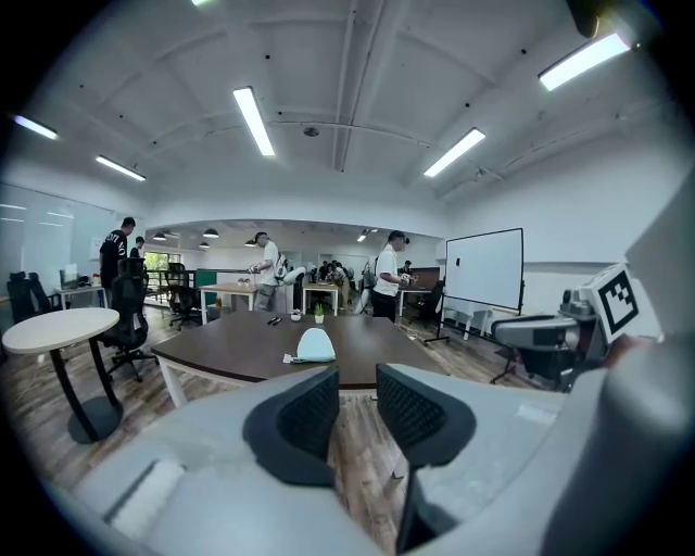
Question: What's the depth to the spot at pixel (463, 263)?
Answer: 204 cm

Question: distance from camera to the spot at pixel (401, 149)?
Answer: 237 cm

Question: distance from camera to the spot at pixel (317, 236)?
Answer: 544 cm

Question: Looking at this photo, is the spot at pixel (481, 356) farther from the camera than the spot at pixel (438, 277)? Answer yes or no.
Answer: no

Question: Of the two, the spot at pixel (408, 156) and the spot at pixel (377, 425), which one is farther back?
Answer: the spot at pixel (408, 156)

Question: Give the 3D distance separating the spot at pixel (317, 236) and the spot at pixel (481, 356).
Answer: 541 cm

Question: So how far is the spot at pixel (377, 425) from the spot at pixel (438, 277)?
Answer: 384 cm

